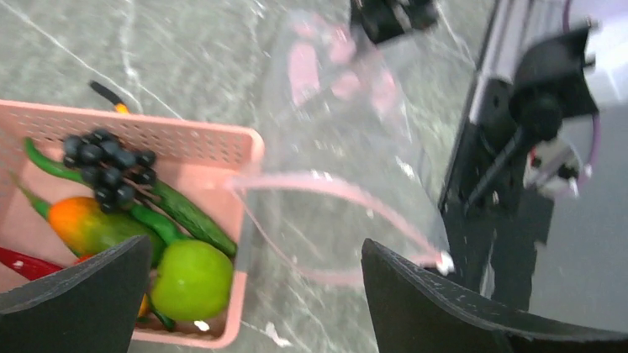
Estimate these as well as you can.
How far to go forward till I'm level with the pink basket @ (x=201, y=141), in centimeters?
It's 21.9 cm.

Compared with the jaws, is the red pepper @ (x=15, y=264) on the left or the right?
My answer: left.

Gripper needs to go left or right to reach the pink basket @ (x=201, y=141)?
Left, that's it.

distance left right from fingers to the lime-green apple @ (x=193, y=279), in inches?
Around 2.5 in to the left.

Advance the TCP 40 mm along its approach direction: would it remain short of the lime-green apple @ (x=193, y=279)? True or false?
True.

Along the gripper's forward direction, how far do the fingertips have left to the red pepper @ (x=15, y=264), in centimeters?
Approx. 9.5 cm.

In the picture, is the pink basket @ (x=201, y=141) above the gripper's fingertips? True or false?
True.

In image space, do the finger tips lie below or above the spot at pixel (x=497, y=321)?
In the image, the finger tips are above the spot at pixel (x=497, y=321).

